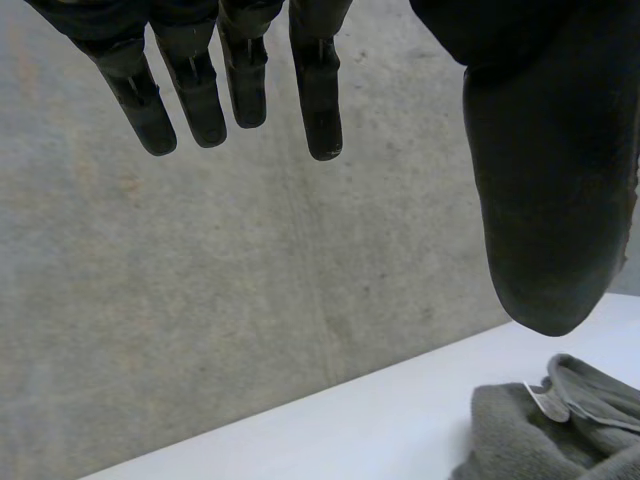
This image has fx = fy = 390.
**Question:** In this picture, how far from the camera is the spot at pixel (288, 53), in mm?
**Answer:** Maybe 669mm.

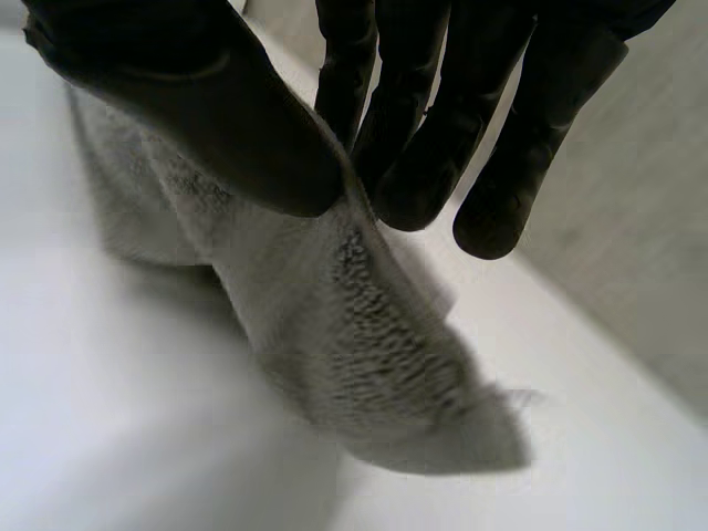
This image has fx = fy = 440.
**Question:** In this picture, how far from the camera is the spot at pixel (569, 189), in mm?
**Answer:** Maybe 603mm.

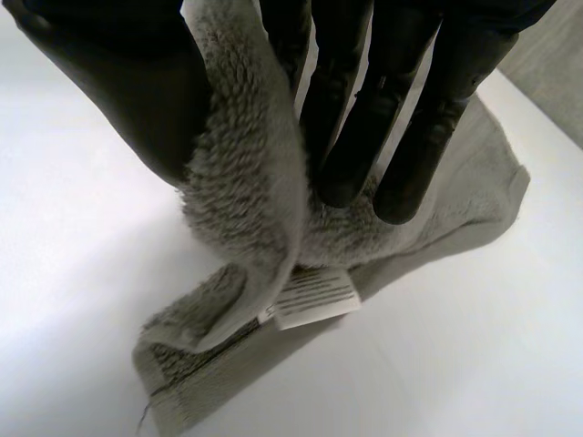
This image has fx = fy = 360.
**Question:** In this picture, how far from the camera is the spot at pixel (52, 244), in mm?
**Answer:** Maybe 213mm.

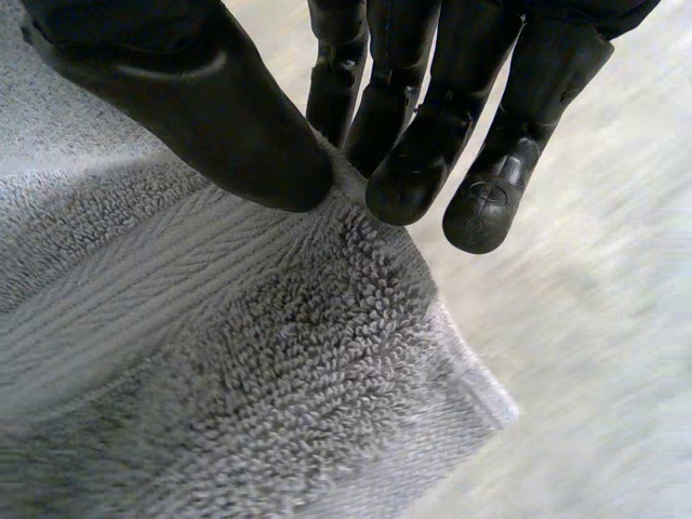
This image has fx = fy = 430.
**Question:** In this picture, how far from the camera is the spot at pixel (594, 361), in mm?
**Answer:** Maybe 471mm.

